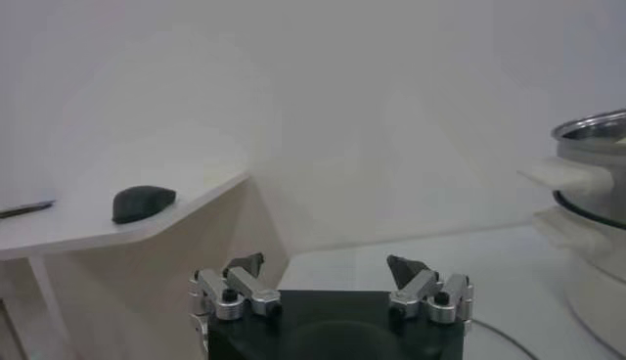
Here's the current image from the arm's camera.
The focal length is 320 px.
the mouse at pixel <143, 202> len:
89 millimetres
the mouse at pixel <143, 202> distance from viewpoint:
433 millimetres
